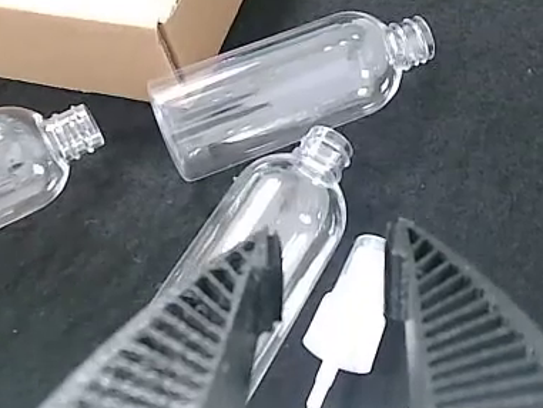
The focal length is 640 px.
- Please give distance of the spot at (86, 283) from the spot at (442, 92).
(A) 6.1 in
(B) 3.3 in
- (A) 6.1 in
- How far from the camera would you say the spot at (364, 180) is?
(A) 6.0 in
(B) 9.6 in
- (B) 9.6 in
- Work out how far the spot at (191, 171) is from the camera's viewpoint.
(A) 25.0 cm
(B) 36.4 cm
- (A) 25.0 cm
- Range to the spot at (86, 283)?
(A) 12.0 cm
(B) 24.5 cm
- (B) 24.5 cm
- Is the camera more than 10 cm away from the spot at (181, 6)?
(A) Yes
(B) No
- (A) Yes
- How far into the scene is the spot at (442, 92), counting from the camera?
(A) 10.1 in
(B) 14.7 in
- (A) 10.1 in
